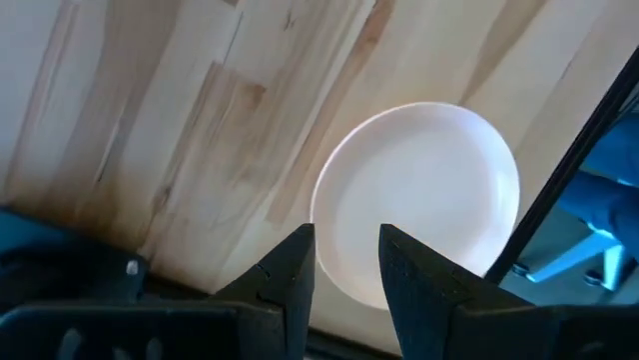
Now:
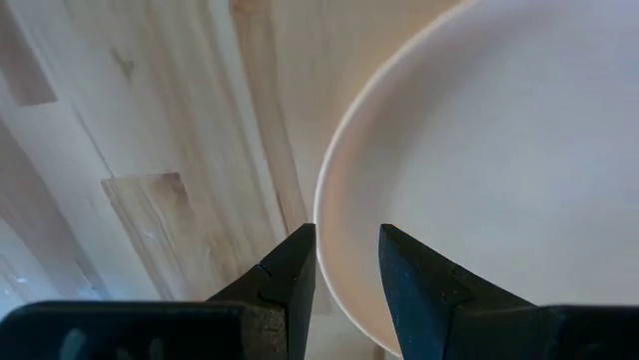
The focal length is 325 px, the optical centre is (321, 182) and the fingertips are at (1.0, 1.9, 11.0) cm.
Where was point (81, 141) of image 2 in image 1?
[225, 33]
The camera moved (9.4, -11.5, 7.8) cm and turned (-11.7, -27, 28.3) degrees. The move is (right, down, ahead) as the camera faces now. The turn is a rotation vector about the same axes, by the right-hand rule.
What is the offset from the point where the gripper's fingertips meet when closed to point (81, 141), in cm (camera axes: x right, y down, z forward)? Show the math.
Same point in image 1: (225, 33)
Lens distortion: small
With the camera's turn undone = (225, 33) rotated by (11.7, 27, -28.3) degrees = (296, -8)
Disparity in x = 296 - 81 = 215 px
Pixels from centre = 296 - 321 = -25 px
Depth = (focal length * move right - pixels from centre * move ahead) / disparity = (325 * 9.4 - (-25) * 7.8) / 215 = (3055 - (-195)) / 215 = 3250 / 215 = 15.1 cm
Right of the camera ≈ -11.3 cm
Down from the camera ≈ -2.0 cm
Offset = (right, down, depth) - fingertips = (-11.3, -2.0, 15.1) - (1.0, 1.9, 11.0) = (-12.3, -3.9, 4.1) cm
Between the fingers? no
